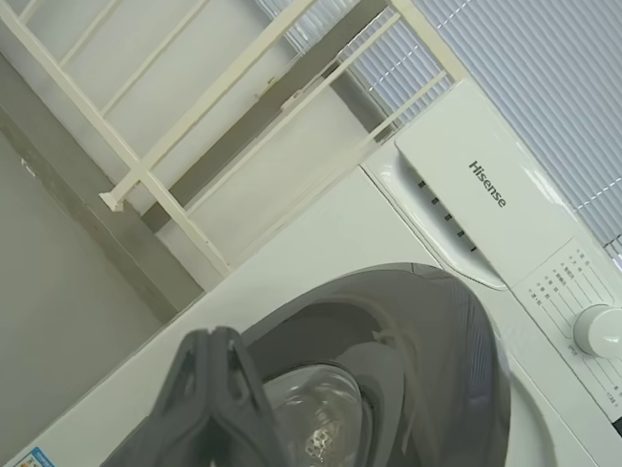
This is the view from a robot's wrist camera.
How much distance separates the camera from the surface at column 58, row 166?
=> The surface at column 58, row 166 sits 1094 mm from the camera.
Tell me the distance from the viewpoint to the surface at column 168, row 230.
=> The surface at column 168, row 230 appears at a camera distance of 1245 mm.
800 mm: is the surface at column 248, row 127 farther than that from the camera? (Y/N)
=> Y
